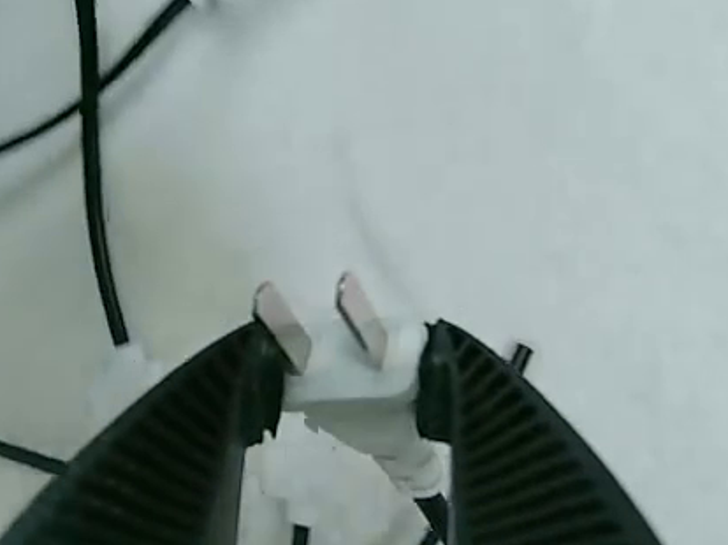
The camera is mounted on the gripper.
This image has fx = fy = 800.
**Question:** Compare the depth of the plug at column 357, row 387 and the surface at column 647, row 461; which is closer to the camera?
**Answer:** the plug at column 357, row 387

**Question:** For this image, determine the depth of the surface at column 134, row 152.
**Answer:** 9.8 inches

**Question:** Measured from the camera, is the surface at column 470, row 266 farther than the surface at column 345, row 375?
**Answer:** yes

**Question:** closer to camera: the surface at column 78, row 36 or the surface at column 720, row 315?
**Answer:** the surface at column 720, row 315

